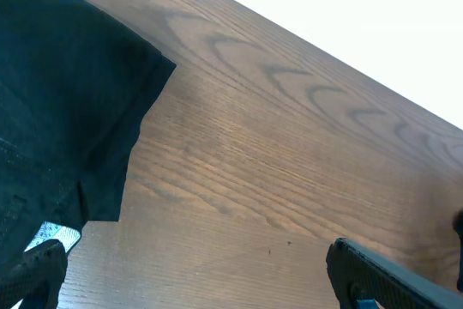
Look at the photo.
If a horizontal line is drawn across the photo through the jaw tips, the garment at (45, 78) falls above it.
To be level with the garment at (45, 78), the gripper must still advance 19 centimetres.
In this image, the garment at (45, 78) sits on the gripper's left.
